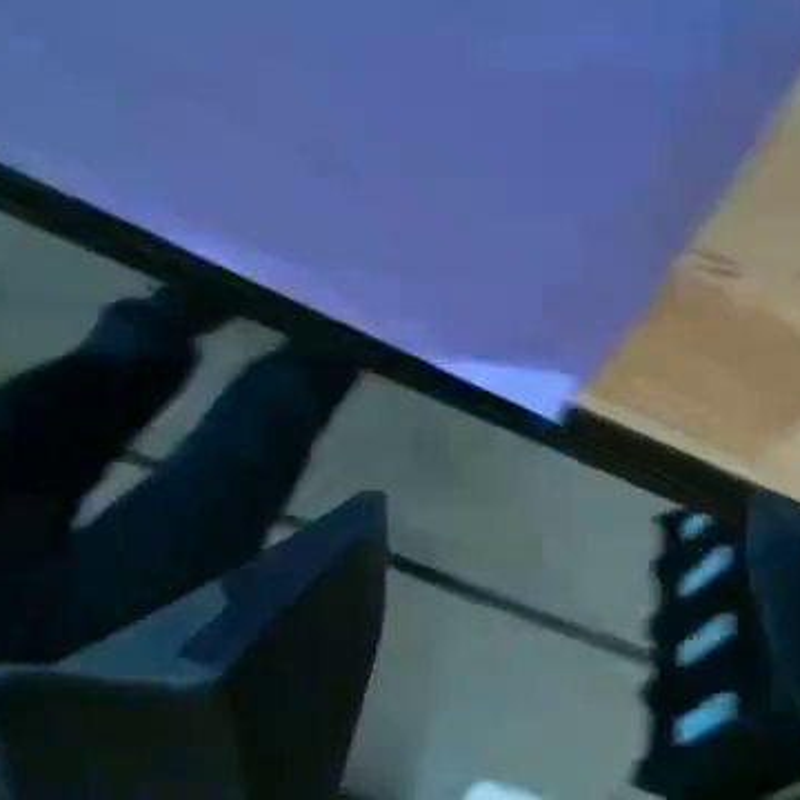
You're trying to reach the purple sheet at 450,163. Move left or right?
It's left for the purple sheet at 450,163.
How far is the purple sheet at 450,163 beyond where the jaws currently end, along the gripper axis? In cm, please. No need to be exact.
Around 8 centimeters to go.
